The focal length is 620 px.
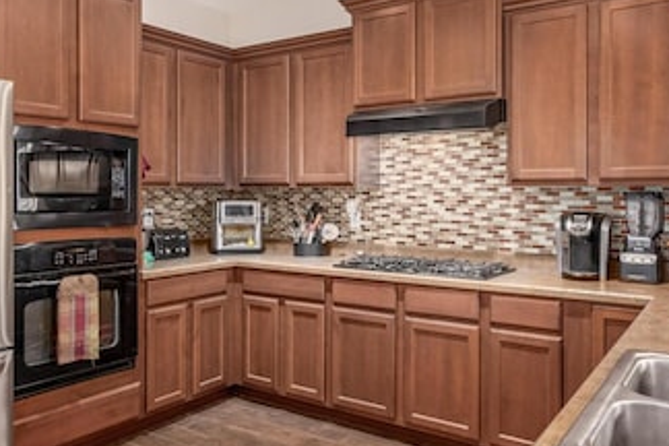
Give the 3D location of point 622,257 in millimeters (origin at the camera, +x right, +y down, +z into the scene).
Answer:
(1342, 153, 2974)

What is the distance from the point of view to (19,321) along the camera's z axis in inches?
102

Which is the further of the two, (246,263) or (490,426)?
(246,263)

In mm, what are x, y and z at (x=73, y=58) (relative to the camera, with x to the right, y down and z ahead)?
(-1255, -788, 2854)

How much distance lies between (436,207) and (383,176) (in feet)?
1.41

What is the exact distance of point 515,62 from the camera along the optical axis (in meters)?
3.19

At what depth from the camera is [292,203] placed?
4523 millimetres

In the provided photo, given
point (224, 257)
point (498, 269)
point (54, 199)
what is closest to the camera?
point (54, 199)

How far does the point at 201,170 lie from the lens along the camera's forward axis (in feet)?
13.5

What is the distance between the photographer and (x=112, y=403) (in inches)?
122

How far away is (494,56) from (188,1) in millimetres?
2399

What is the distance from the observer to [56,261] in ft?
8.95

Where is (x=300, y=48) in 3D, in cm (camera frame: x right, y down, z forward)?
(-23, -117, 405)

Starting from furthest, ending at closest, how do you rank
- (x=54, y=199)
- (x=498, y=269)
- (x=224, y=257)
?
(x=224, y=257) → (x=498, y=269) → (x=54, y=199)

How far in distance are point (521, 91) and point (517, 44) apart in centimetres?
25

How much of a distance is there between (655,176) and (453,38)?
1197 millimetres

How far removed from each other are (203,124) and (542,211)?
222cm

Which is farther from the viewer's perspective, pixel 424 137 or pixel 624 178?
pixel 424 137

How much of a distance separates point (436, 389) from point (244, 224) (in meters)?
1.61

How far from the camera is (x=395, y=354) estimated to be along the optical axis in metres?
3.28

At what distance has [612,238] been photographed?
3.29 metres

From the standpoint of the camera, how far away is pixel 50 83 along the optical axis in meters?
2.75

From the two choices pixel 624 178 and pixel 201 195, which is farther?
pixel 201 195
